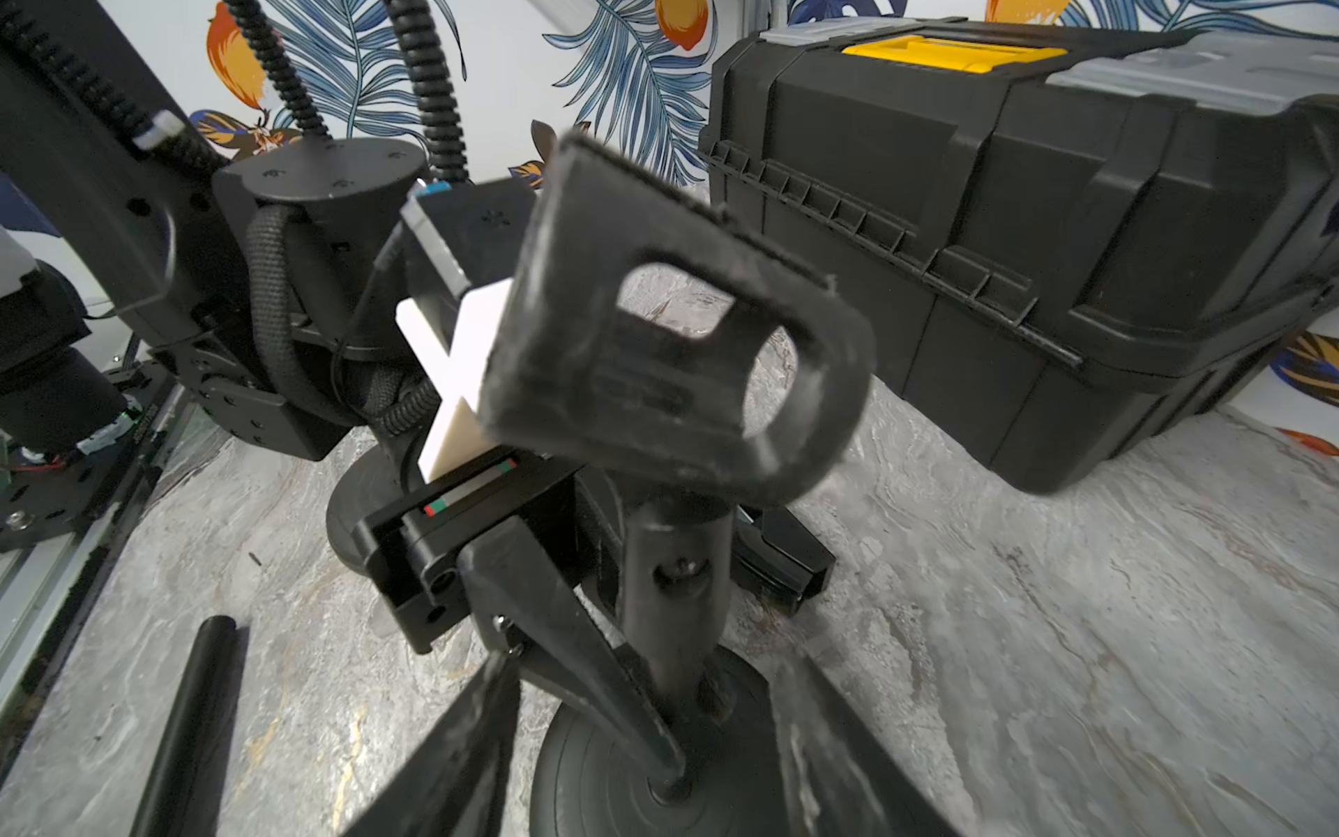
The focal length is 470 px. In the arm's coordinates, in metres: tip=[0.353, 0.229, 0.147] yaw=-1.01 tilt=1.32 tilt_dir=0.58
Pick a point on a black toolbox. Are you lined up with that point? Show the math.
Black toolbox: at (1015, 217)
Where the gripper would land if it went straight down: (659, 761)
Error right in the image: about 0.178 m
Error up in the image: about 0.195 m
Image right, in the arm's axes = (cos(yaw), sin(yaw)) = (cos(-1.01), sin(-1.01)) = (0.532, -0.847)
Image up, in the arm's axes = (-sin(yaw), cos(yaw)) = (0.847, 0.532)
Move = error right * image right + error up * image up = 0.178 * (0.532, -0.847) + 0.195 * (0.847, 0.532) = (0.260, -0.047) m
Goal = tip + move = (0.353, 0.229) + (0.260, -0.047) = (0.613, 0.182) m
Length of the move = sqrt(0.260^2 + (-0.047)^2) = 0.264 m
Lined up (within 0.02 m)? 0.264 >= 0.02, so no
